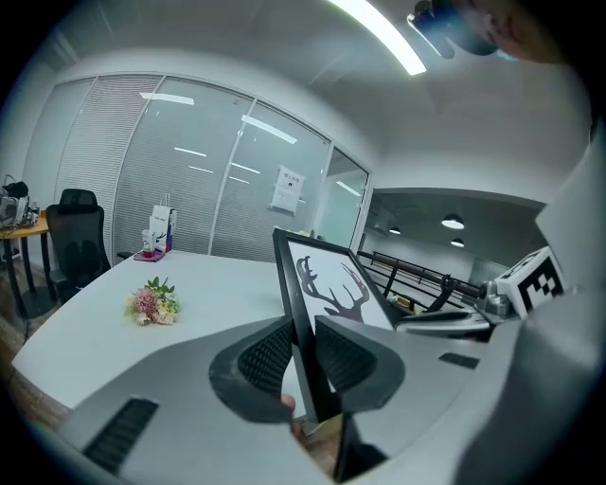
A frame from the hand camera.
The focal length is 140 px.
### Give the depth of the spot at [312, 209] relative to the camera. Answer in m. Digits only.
1.8

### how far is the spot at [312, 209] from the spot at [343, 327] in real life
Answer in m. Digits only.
1.8

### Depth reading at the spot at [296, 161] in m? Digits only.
1.6

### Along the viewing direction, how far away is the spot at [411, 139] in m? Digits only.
1.8

